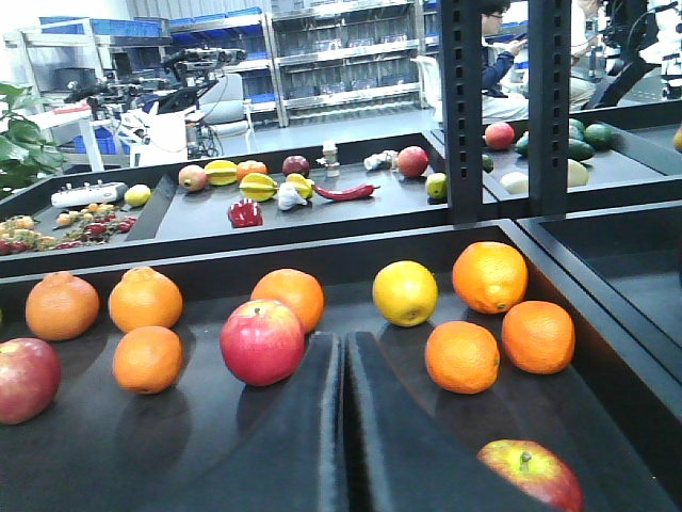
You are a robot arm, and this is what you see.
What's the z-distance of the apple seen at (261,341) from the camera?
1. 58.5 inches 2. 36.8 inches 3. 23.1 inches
3. 23.1 inches
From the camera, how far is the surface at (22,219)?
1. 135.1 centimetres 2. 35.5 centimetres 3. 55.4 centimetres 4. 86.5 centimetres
1. 135.1 centimetres
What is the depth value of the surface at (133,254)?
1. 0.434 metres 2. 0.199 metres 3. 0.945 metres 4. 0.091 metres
3. 0.945 metres
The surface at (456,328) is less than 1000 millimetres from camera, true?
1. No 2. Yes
2. Yes
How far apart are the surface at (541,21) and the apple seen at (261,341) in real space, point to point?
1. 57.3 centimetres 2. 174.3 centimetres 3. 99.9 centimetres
1. 57.3 centimetres
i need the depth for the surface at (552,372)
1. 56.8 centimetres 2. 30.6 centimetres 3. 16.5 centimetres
1. 56.8 centimetres
